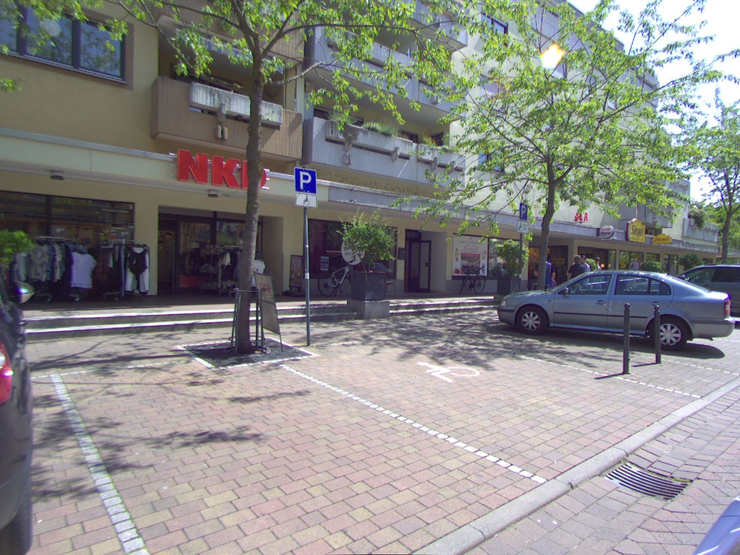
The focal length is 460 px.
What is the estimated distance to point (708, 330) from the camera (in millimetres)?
8231

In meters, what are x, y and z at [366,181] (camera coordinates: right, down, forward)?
(-0.11, -3.14, 15.60)

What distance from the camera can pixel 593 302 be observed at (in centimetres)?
913

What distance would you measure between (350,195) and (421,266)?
7.34m

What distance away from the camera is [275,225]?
14.1 meters

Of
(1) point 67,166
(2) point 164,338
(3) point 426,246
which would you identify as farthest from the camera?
(3) point 426,246

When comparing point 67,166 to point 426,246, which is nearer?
point 67,166

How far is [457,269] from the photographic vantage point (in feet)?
61.2

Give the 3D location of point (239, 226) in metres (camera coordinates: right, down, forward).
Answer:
(-4.41, -1.67, 15.67)

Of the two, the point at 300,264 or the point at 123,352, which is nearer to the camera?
the point at 123,352

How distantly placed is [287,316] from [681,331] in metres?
7.82

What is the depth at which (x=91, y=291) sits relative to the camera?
1092 cm

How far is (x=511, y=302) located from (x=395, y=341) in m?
3.13

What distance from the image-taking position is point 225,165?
1022 centimetres

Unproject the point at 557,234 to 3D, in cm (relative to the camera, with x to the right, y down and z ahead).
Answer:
(903, -201, 2186)

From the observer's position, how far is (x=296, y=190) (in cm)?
790

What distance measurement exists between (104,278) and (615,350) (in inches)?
409

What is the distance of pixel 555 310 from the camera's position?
9.52 meters

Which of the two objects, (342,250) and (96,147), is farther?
(342,250)

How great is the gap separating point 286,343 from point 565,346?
16.7ft

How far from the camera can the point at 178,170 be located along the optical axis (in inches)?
380

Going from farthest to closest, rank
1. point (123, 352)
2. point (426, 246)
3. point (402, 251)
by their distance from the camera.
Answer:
point (426, 246), point (402, 251), point (123, 352)

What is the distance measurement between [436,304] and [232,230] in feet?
25.2
